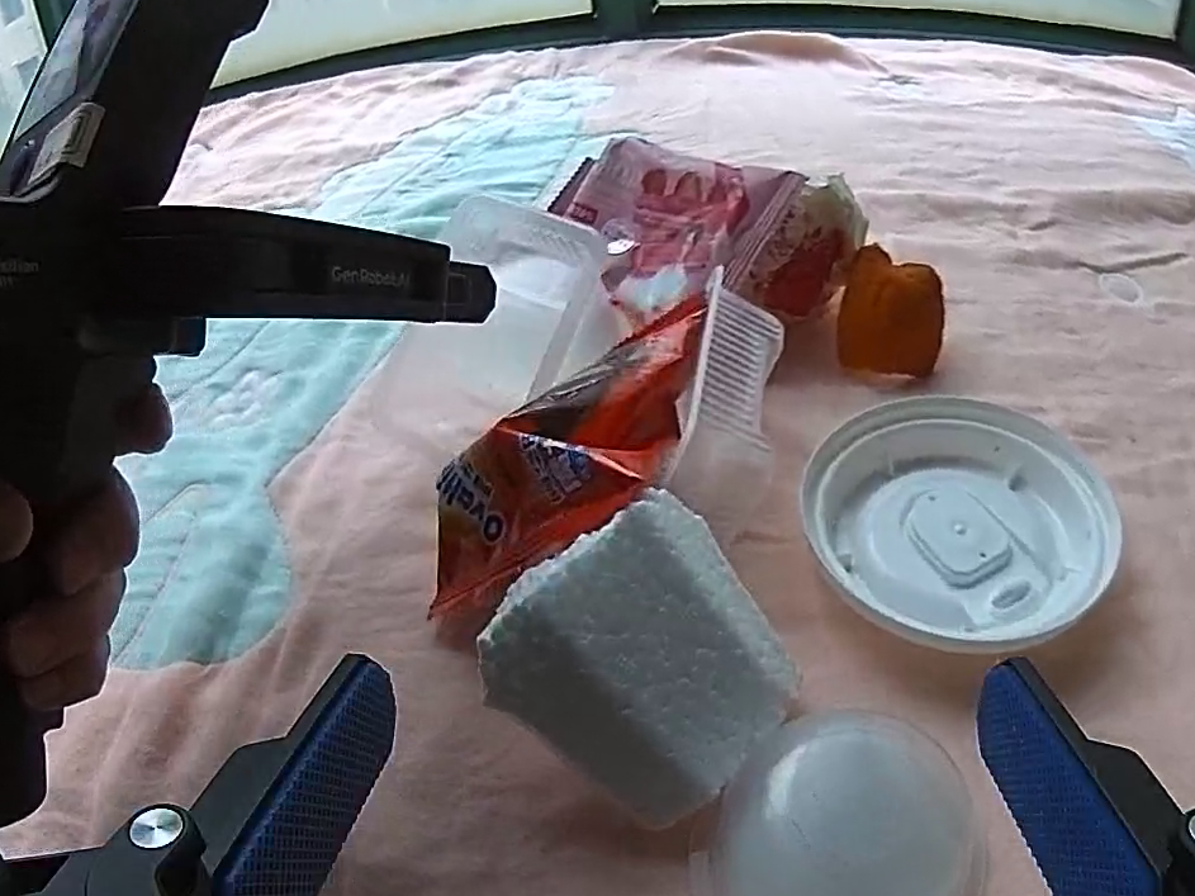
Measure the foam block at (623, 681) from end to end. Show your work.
Actual size ≈ 5.4 cm
Edges: (556, 751), (731, 570)
Size in pixels = √((731 − 556)² + (751 − 570)²) = 252 px
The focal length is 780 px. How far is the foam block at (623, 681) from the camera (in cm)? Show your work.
Distance = focal length × actual size ÷ size in pixels = 780 × 5.4 ÷ 252 = 16.7 cm
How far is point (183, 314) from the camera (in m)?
0.114
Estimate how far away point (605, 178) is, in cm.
33.0
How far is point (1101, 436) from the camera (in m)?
0.253
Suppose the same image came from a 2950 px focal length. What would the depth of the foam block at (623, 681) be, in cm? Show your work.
Distance = focal length × actual size ÷ size in pixels = 2950 × 5.4 ÷ 252 = 63.2 cm
